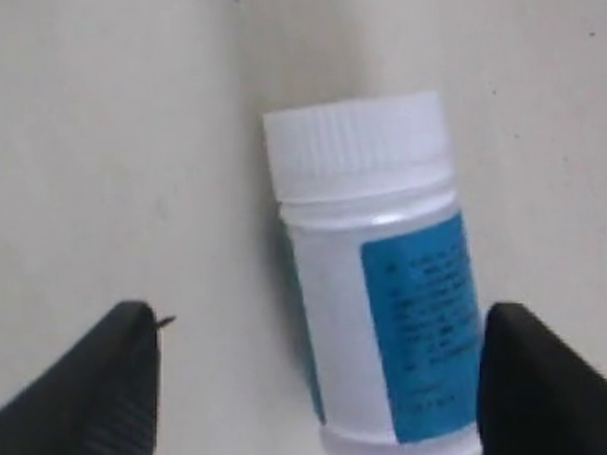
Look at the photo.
Say how the jaws should travel, in their own frame, to arrive at the white bottle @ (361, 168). Measure in cm. Answer in JSON. Positive means right and down and forward.
Answer:
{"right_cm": 0.7, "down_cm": -1.4, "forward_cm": 4.0}
